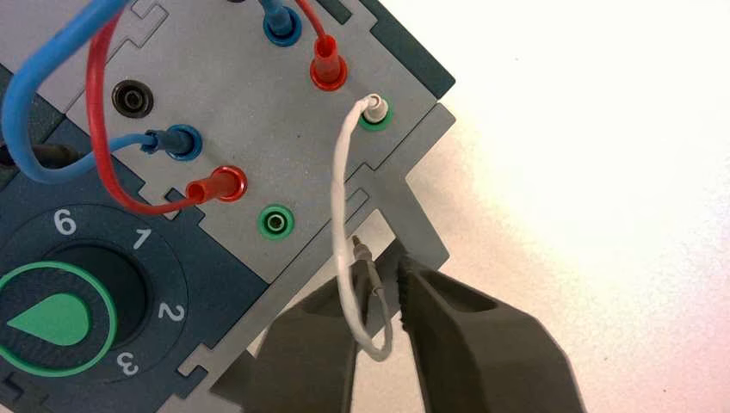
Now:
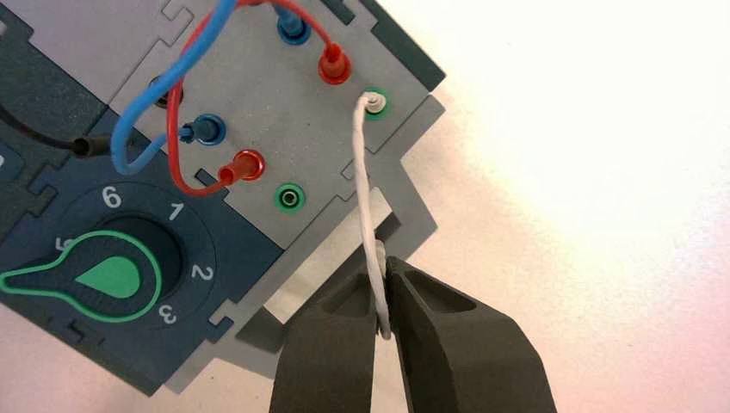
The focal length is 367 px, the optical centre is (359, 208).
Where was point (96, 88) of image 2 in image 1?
[52, 95]
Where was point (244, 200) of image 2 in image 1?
[223, 224]
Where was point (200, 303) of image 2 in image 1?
[167, 349]
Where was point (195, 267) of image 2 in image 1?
[163, 305]
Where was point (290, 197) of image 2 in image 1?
[277, 221]
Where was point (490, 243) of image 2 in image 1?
[502, 274]
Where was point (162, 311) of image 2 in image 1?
[121, 359]
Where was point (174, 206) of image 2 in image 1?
[139, 233]
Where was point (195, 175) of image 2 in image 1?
[165, 196]
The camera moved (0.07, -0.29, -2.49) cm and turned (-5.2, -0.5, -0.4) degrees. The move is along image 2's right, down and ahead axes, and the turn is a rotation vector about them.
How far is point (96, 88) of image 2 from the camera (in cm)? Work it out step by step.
Same point in image 1: (52, 95)
Lens distortion: small
Without the rotation = (52, 95) rotated by (5.2, 0.5, 0.4) degrees = (48, 56)
Parallax in x = 48 - 96 = -48 px
Pixels from centre = 48 - 359 = -311 px
Depth = (focal length * move right - pixels from centre * move ahead) / parallax = (367 * 0.07 - (-311) * (-2.49)) / (-48) = (25.69 - 774.39) / (-48) = -748.7 / (-48) = 15.6 cm
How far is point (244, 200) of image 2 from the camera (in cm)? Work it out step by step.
Same point in image 1: (223, 224)
Lens distortion: small
Without the rotation = (223, 224) rotated by (5.2, 0.5, 0.4) degrees = (227, 190)
Parallax in x = 227 - 244 = -17 px
Pixels from centre = 227 - 359 = -132 px
Depth = (focal length * move right - pixels from centre * move ahead) / parallax = (367 * 0.07 - (-132) * (-2.49)) / (-17) = (25.69 - 328.68) / (-17) = -302.99 / (-17) = 17.8 cm
